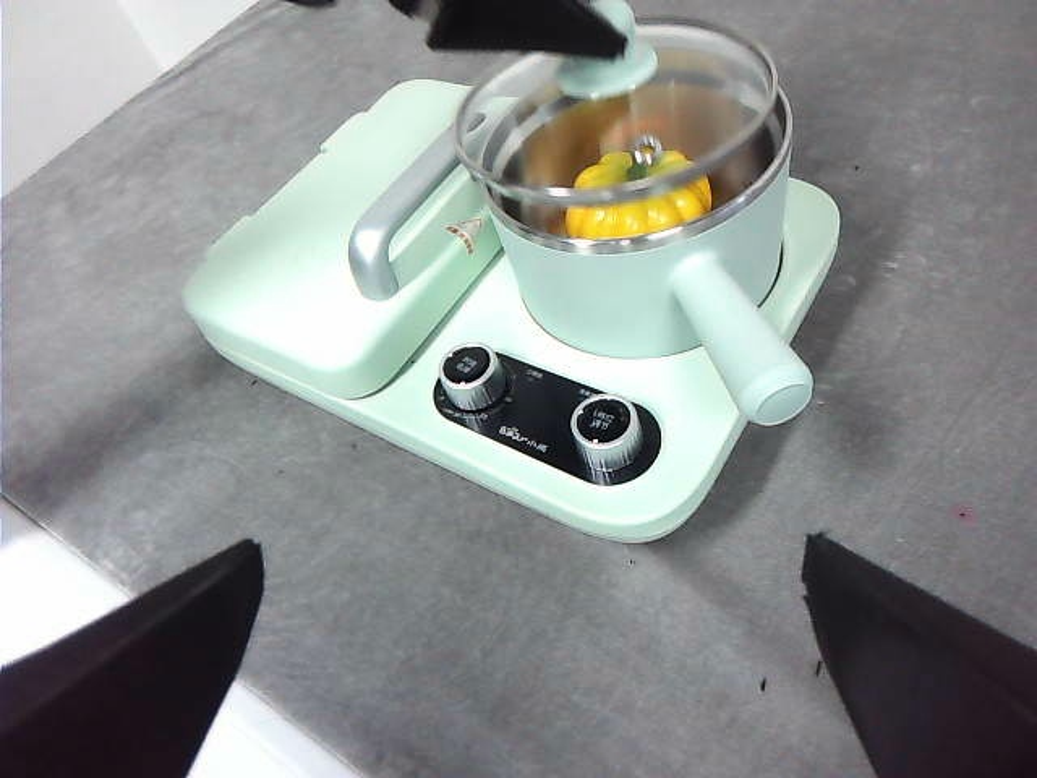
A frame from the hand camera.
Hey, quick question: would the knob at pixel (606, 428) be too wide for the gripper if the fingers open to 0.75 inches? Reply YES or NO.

YES

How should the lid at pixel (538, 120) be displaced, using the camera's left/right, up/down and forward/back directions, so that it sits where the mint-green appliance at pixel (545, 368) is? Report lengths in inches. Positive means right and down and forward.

(0.1, 5.5, -0.3)

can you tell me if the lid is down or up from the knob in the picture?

up

